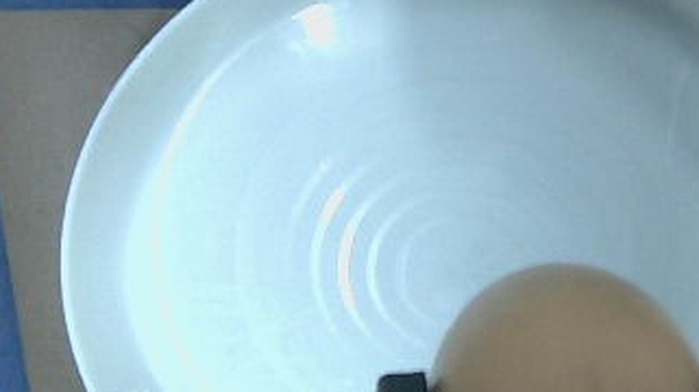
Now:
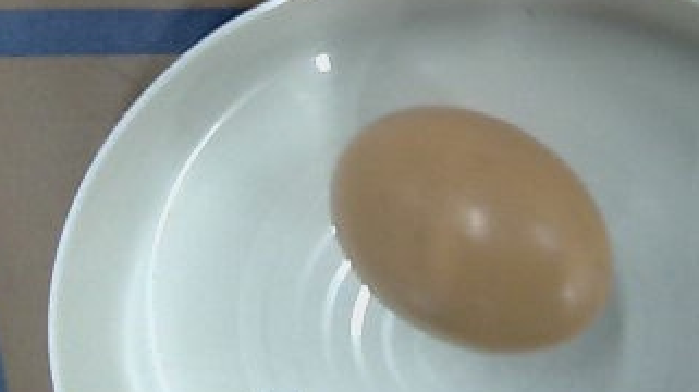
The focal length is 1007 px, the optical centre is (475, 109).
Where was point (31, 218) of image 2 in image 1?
[46, 162]
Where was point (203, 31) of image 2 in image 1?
out of view
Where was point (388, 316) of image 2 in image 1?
[372, 251]
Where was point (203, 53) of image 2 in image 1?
[208, 2]
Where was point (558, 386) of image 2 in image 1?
hidden
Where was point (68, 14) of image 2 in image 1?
out of view
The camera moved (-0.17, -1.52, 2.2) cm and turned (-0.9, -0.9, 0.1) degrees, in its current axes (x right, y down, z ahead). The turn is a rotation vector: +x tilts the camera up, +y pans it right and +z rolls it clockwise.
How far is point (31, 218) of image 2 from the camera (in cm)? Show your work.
Match in image 1: (46, 162)
Lens distortion: small
Corrected for the turn = (46, 162) rotated by (0.9, 0.9, -0.1) degrees = (65, 147)
Shift in y = 147 - 218 = -71 px
Pixels from centre = 147 - 109 = 38 px
Depth = (focal length * move down - pixels from centre * move ahead) / shift = (1007 * (-1.52) - 38 * 2.2) / (-71) = (-1530.64 - 83.6) / (-71) = -1614.24 / (-71) = 22.7 cm
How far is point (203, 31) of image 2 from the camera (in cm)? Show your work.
Match in image 1: out of view, so can't triangulate
Estimated depth ~ 20.6 cm
